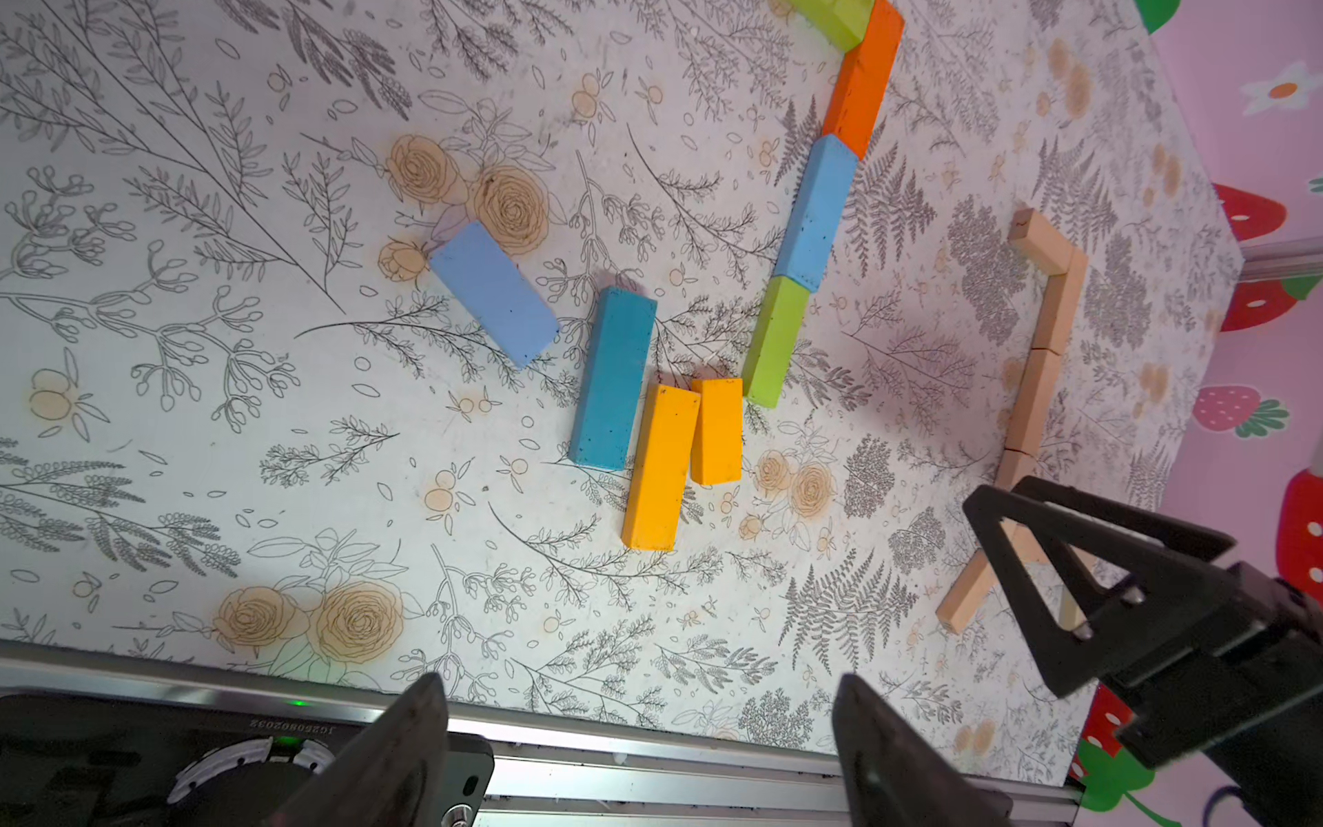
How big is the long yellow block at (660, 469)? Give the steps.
Actual size ~ 8.8 cm
Opposite edges: (646, 549), (675, 388)
Size in pixels = sqrt((675 - 646)**2 + (549 - 388)**2) = 164 px
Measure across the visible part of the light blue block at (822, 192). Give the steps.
Actual size ~ 8.7 cm
Opposite edges: (796, 281), (839, 139)
Size in pixels = sqrt((839 - 796)**2 + (281 - 139)**2) = 148 px
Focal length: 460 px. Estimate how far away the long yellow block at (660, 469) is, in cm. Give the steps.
Distance = focal length * actual size / size in pixels = 460 * 8.8 / 164 = 24.7 cm
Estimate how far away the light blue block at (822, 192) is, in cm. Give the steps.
Distance = focal length * actual size / size in pixels = 460 * 8.7 / 148 = 27.0 cm
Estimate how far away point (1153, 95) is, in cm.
46.0
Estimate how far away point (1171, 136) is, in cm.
48.6
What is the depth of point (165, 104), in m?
0.171
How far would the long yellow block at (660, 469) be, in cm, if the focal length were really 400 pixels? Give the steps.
Distance = focal length * actual size / size in pixels = 400 * 8.8 / 164 = 21.5 cm
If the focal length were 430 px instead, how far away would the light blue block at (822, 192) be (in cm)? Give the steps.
Distance = focal length * actual size / size in pixels = 430 * 8.7 / 148 = 25.3 cm
